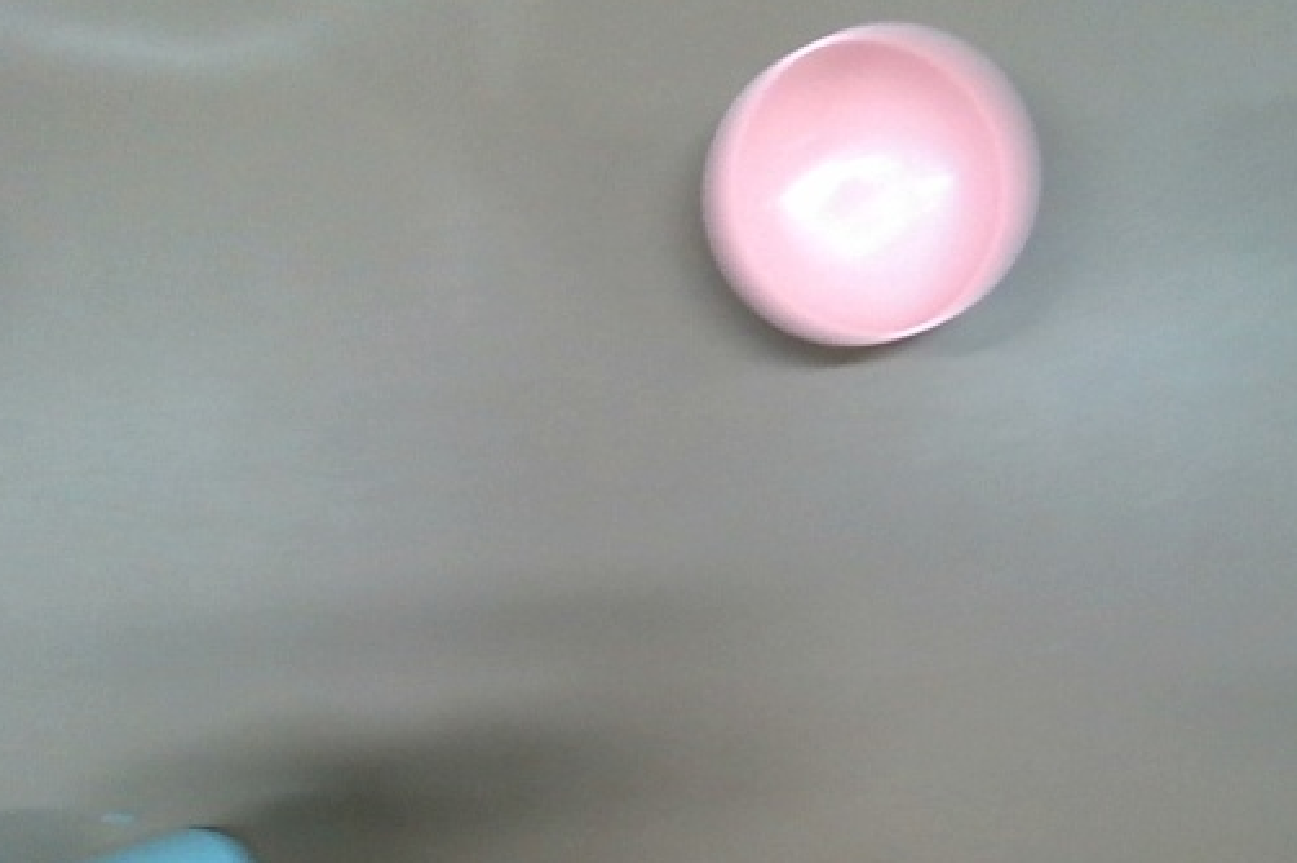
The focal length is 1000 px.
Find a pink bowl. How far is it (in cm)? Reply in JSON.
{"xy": [871, 179], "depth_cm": 46.8}
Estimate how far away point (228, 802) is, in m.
0.529
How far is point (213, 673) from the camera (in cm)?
52.3
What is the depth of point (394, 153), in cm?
49.1
